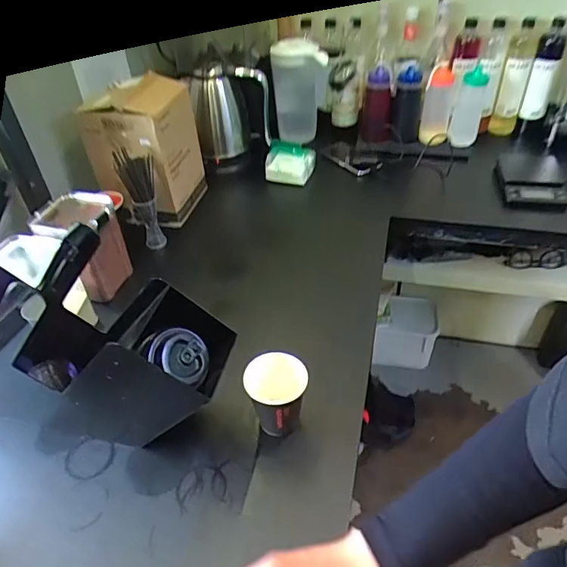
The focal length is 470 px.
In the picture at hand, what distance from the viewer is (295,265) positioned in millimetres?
1316

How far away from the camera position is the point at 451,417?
1.724 metres

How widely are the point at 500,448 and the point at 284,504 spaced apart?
12.00 inches

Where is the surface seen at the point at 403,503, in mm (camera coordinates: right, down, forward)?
(99, 182, 383)

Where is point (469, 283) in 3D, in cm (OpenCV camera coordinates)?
(47.9, 0.1, 120.0)

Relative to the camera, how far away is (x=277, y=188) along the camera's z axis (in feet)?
3.622

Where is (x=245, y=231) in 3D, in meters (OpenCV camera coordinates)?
(-0.102, -0.138, 1.243)

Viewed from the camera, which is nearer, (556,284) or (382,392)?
(556,284)

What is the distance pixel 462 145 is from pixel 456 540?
1041 millimetres

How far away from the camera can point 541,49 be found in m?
1.138

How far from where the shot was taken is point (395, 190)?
110.8 centimetres

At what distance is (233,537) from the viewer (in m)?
0.532

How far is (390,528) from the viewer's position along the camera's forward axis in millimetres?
377

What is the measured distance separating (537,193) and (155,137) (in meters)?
0.810

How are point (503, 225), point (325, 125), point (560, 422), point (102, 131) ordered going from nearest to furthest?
point (560, 422) → point (102, 131) → point (503, 225) → point (325, 125)

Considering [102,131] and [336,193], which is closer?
[102,131]

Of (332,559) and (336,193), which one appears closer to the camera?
(332,559)

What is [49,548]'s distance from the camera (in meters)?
0.538

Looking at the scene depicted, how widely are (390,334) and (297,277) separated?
56.7cm

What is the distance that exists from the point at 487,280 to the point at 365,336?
1.388ft

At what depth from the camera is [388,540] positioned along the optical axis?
372 mm

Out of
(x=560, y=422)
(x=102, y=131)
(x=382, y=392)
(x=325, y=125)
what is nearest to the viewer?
(x=560, y=422)

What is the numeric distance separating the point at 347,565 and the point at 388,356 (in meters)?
1.472
